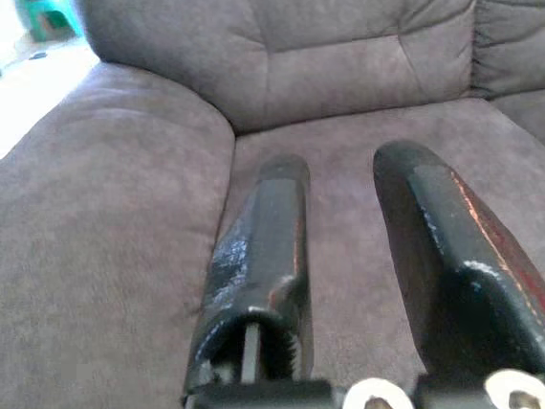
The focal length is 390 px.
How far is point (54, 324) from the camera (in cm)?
29.2
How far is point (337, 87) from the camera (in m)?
0.65
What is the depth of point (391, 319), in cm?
37.7
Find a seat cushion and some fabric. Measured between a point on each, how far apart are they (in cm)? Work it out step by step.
Seat cushion: pixel (361, 333), depth ≈ 37.2 cm
Fabric: pixel (285, 44), depth ≈ 62.2 cm
Offset across the image ≈ 38.2 cm
Depth offset = 62.2 − 37.2 = 25.0 cm
Distance = √(offset across the image² + depth offset²) = √(38.2² + 25.0²) = 45.7 cm
